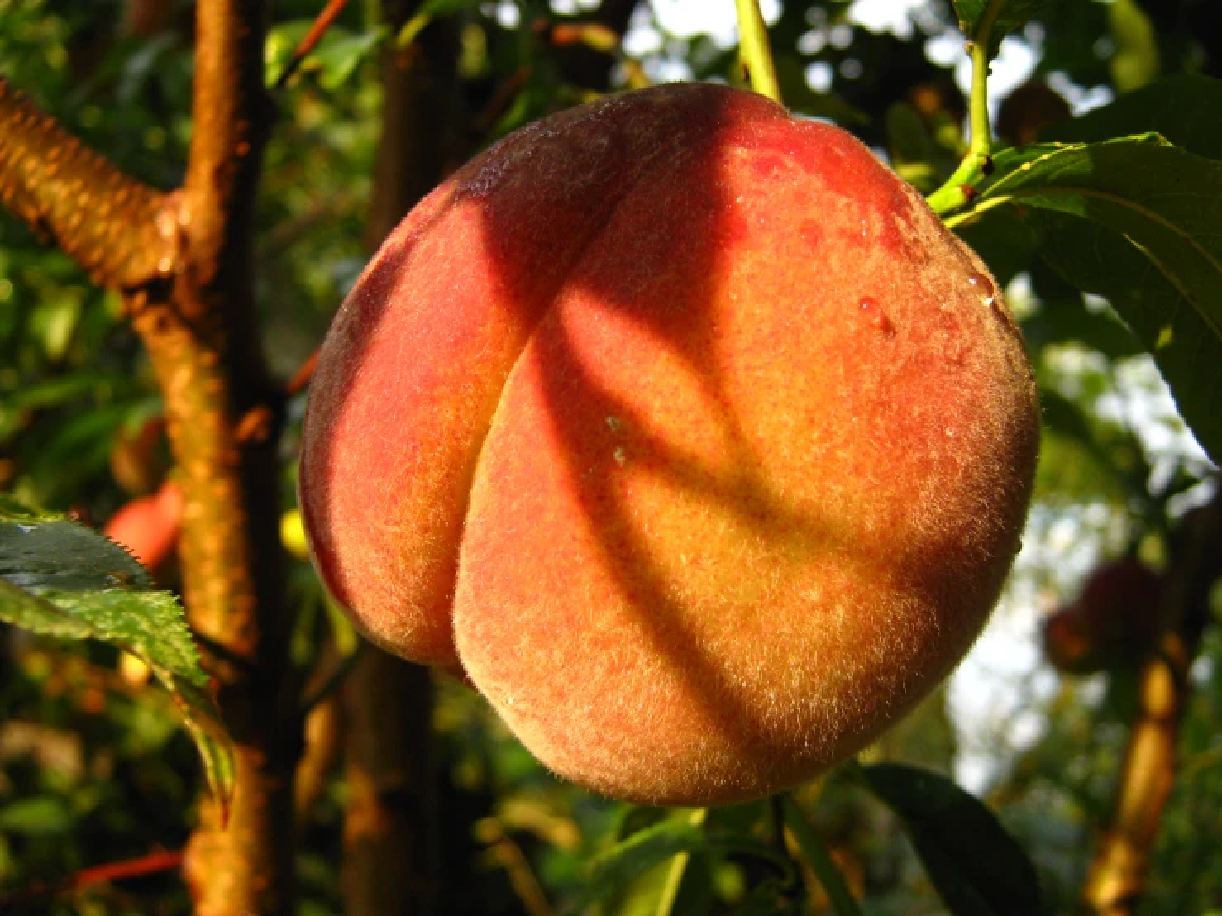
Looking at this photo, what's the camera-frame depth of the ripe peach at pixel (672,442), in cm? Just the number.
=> 15.9
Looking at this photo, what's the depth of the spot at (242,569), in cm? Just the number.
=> 21.2
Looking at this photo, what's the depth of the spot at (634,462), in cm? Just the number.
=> 15.9
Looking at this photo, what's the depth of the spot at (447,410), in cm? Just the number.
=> 16.8
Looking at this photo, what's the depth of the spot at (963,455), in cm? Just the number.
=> 16.4
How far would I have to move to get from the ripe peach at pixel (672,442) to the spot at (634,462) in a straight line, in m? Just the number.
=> 0.004
